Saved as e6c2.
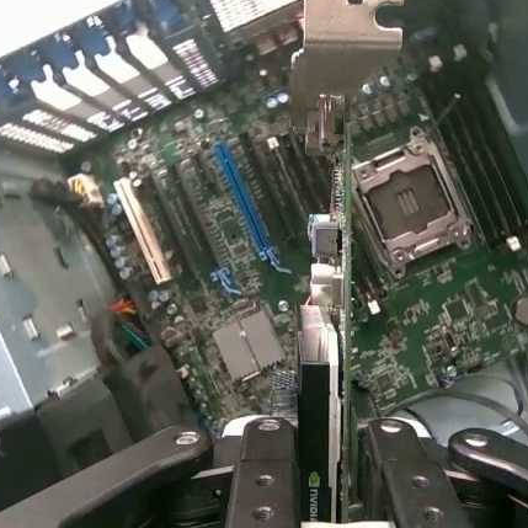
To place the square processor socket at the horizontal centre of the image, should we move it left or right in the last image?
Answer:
left
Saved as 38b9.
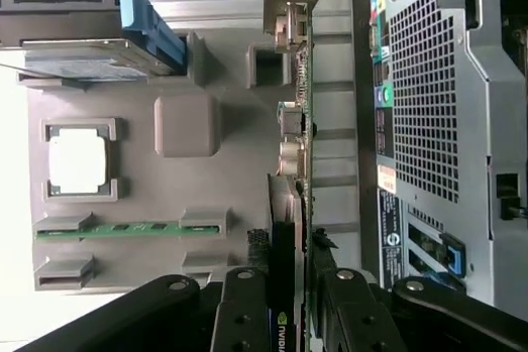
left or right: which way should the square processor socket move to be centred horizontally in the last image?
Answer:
right
